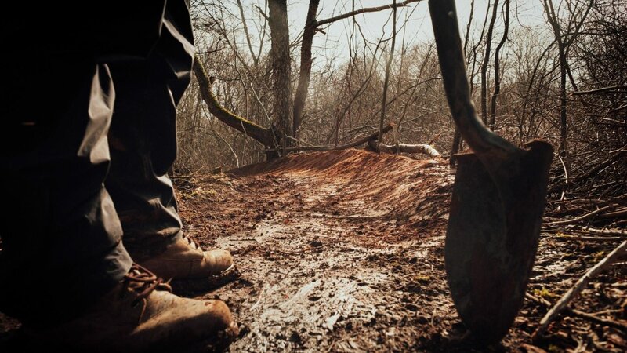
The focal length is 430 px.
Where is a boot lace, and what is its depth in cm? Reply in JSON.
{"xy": [143, 283], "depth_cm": 86.9}
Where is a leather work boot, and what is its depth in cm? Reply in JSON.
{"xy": [193, 266], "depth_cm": 111.1}
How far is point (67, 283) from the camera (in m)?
0.756
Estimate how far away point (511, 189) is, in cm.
78.6
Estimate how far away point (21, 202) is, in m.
0.740
